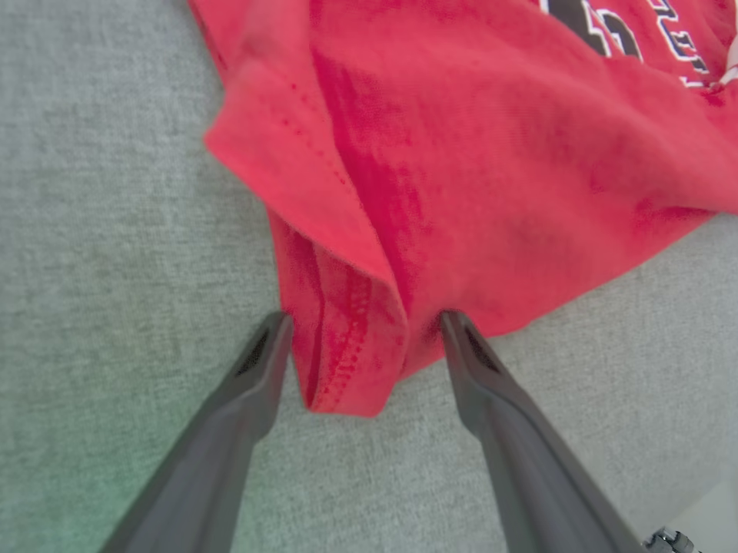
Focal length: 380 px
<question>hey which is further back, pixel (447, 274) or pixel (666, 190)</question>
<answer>pixel (666, 190)</answer>
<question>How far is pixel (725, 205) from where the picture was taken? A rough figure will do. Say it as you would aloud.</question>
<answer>one hundred sixty-three millimetres</answer>
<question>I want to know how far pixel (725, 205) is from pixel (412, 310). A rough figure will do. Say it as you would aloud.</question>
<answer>one hundred sixty-one millimetres</answer>
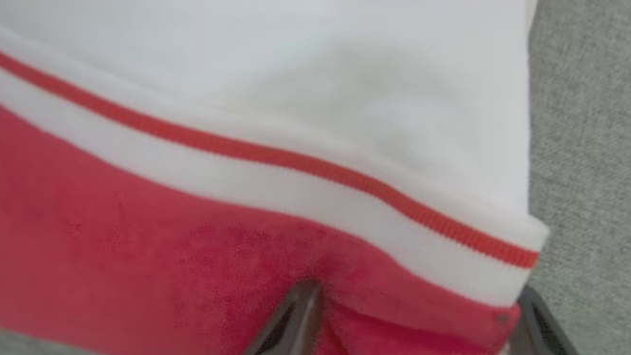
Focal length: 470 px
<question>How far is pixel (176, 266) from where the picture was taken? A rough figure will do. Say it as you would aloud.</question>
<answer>ninety-nine millimetres</answer>
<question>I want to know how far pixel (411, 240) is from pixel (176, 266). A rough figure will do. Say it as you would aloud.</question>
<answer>forty-seven millimetres</answer>
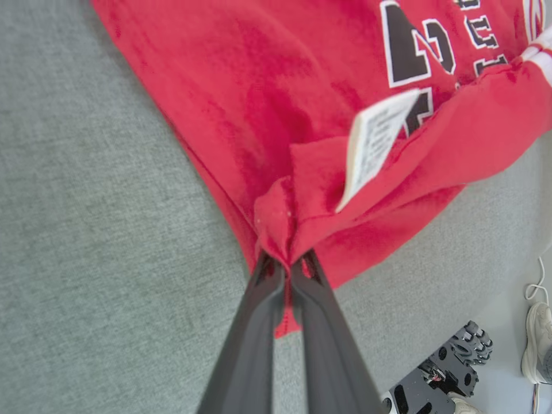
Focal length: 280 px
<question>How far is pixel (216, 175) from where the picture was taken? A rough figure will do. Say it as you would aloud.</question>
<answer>one hundred fourteen millimetres</answer>
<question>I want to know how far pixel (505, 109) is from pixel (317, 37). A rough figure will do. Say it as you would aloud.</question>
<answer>one hundred thirty millimetres</answer>
